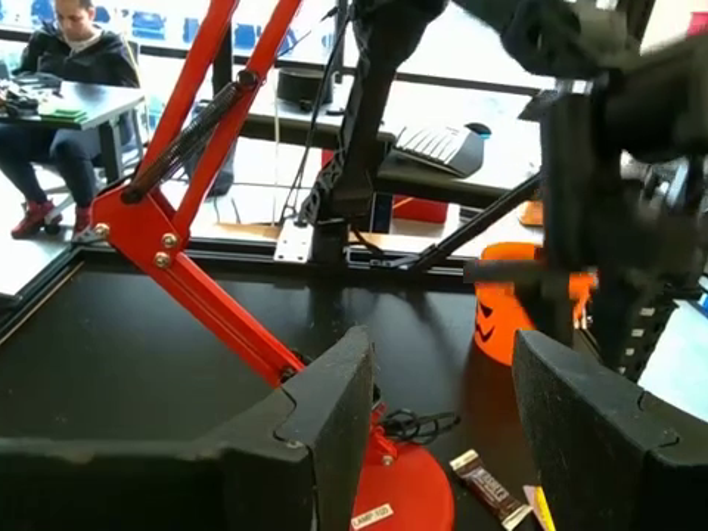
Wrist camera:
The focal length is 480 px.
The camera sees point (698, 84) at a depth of 0.26 meters.
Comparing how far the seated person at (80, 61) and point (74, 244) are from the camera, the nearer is point (74, 244).
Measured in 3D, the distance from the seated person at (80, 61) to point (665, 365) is 3.09 meters.
